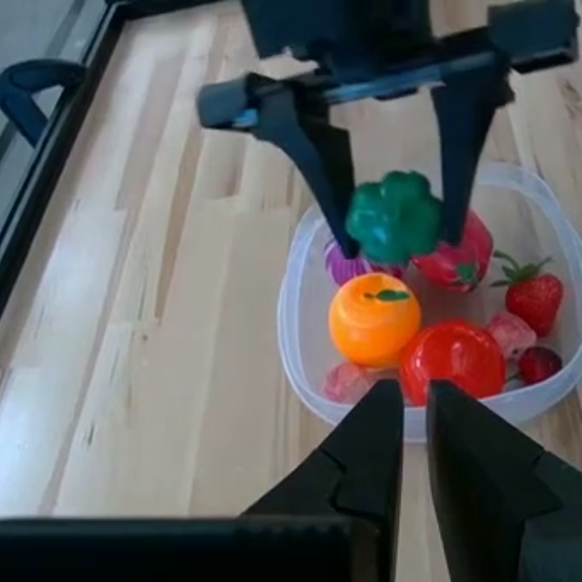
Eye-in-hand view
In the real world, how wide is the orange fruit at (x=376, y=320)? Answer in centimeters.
4.7 centimeters.
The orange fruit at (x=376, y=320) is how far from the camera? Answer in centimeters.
29.3 centimeters.
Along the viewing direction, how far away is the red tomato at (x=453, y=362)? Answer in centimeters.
27.7 centimeters.
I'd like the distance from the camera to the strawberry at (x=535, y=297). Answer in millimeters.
303 millimeters.
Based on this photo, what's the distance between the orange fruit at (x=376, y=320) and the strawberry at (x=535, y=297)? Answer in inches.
3.5 inches.
